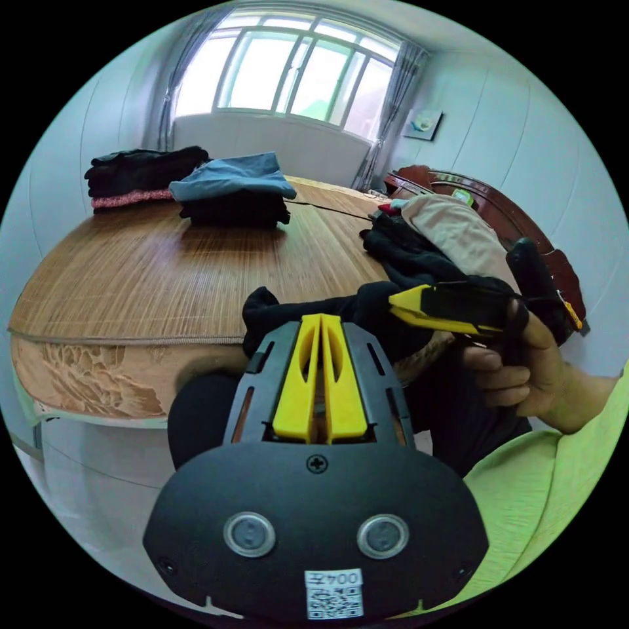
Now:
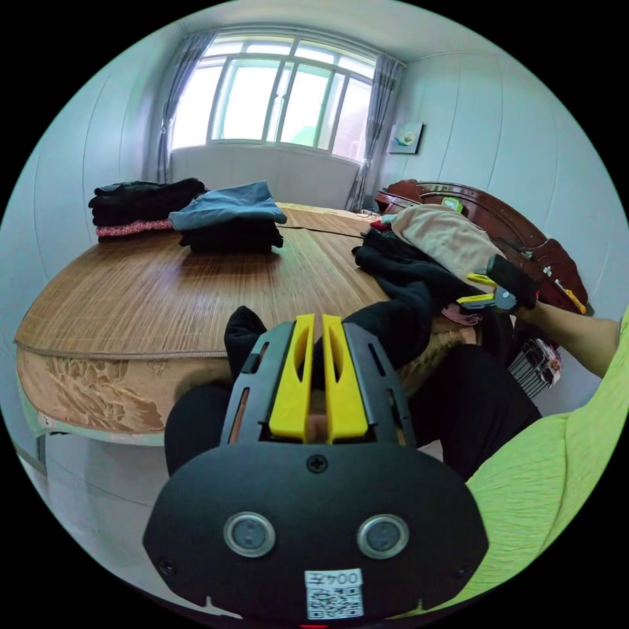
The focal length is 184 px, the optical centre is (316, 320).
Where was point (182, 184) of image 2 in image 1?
[184, 152]
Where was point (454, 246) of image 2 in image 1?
[463, 242]
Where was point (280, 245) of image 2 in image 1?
[287, 221]
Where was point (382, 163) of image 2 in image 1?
[395, 145]
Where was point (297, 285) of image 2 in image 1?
[304, 267]
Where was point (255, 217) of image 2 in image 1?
[262, 190]
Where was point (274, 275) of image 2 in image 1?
[280, 254]
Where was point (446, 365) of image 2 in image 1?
[444, 360]
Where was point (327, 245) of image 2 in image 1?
[334, 225]
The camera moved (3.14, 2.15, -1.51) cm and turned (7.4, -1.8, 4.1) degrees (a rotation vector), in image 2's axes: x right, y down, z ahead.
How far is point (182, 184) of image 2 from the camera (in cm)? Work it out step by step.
In image 1: (184, 152)
Lens distortion: too large to triangulate
Depth by eye ≈ 63.1 cm
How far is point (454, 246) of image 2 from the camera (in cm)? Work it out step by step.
In image 1: (463, 242)
Lens distortion: too large to triangulate
Depth by eye ≈ 69.9 cm
